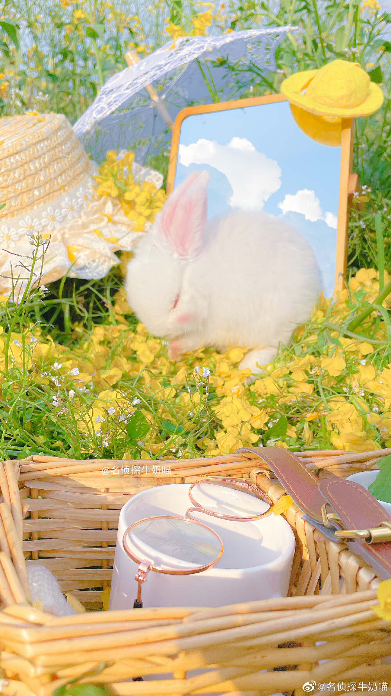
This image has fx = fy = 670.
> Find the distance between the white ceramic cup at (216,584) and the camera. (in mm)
Looks like 353 millimeters.
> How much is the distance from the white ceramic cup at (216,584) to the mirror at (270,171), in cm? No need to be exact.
Best guess: 46 centimeters.
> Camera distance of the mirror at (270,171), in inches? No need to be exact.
Estimated at 27 inches.
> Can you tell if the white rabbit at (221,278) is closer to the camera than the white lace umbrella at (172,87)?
yes
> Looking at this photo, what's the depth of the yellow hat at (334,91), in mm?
Around 641 millimeters.
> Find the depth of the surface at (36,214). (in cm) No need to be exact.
I'd estimate 67 centimeters.
